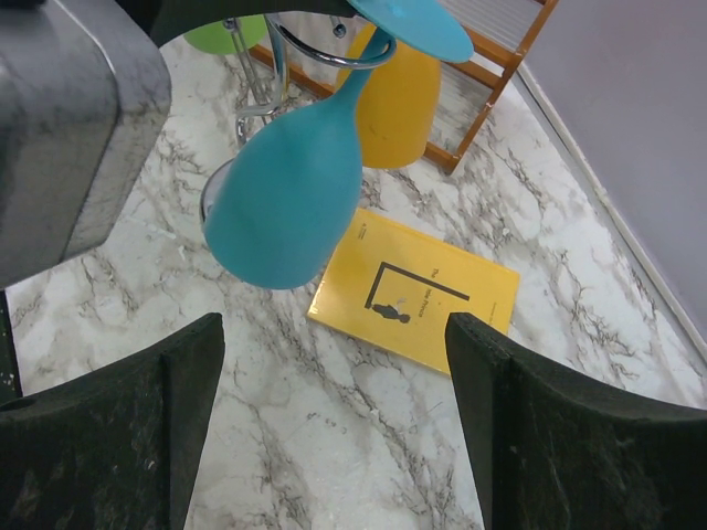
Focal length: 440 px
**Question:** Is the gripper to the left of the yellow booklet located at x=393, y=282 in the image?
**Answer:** yes

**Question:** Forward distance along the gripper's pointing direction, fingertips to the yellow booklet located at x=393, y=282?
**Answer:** 21.9cm

